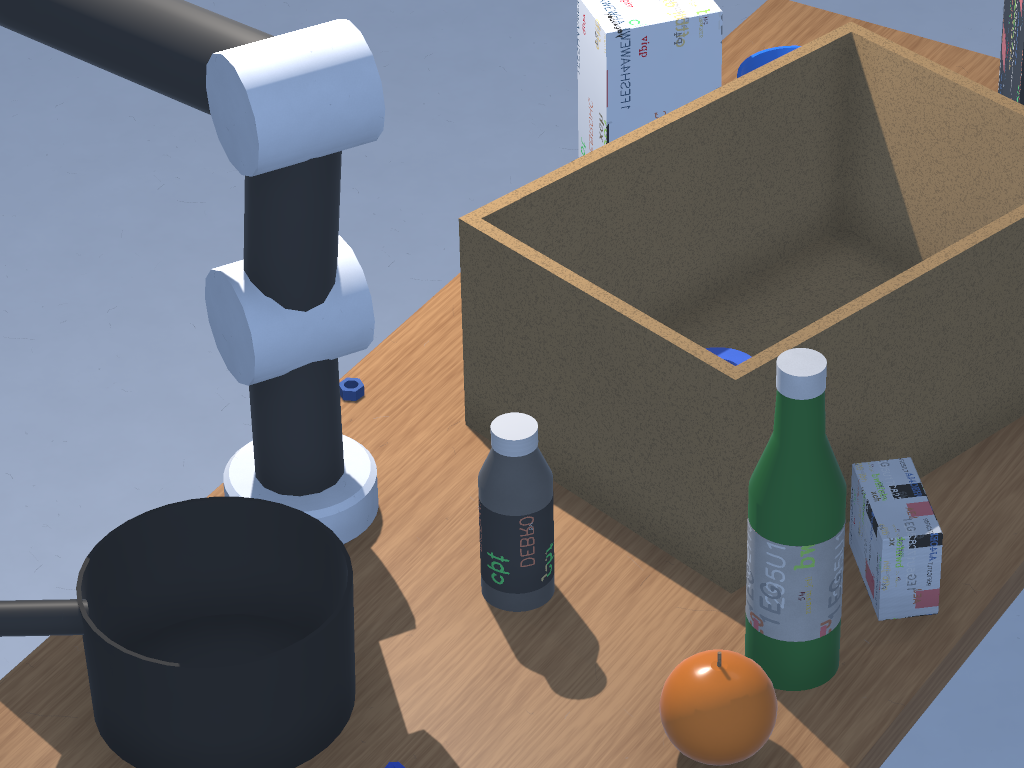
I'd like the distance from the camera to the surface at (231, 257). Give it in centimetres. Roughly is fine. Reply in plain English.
Along the camera's viewing axis, the surface at (231, 257) is 396 cm out.

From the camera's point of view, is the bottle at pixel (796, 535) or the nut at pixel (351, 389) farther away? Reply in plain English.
Of the nut at pixel (351, 389) and the bottle at pixel (796, 535), the one farther from the camera is the nut.

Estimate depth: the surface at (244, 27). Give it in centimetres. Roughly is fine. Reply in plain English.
The depth of the surface at (244, 27) is 226 cm.

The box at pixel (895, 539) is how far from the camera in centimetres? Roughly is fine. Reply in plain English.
From the lens, the box at pixel (895, 539) is about 231 cm away.

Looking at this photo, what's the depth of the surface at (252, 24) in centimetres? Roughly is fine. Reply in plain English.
From the look of it, the surface at (252, 24) is 438 cm from the camera.

